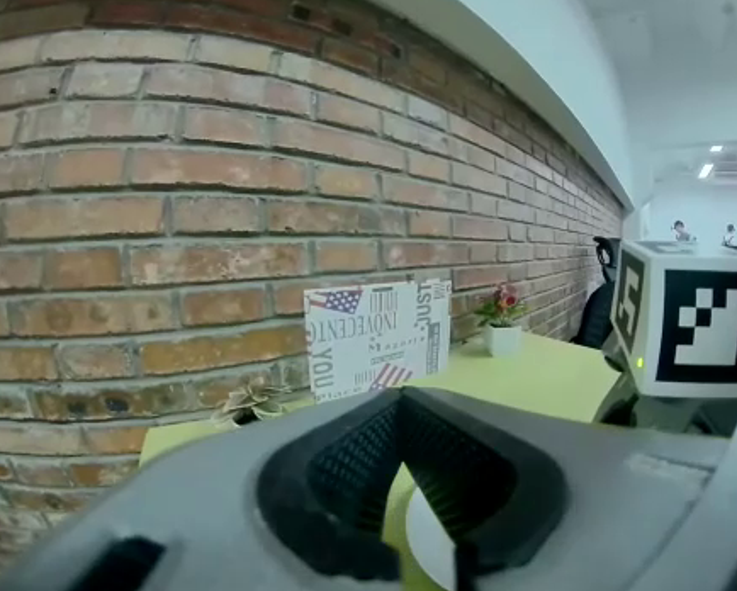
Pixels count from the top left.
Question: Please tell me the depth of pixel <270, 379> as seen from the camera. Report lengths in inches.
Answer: around 14.5 inches

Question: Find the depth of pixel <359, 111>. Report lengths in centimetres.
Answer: around 36.3 centimetres

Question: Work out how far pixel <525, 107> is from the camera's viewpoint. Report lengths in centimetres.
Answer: around 61.6 centimetres

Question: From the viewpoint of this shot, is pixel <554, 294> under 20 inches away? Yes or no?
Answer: no

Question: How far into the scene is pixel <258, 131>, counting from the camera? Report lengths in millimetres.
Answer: around 298 millimetres

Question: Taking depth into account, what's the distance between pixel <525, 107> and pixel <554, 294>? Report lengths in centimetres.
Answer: around 71.4 centimetres

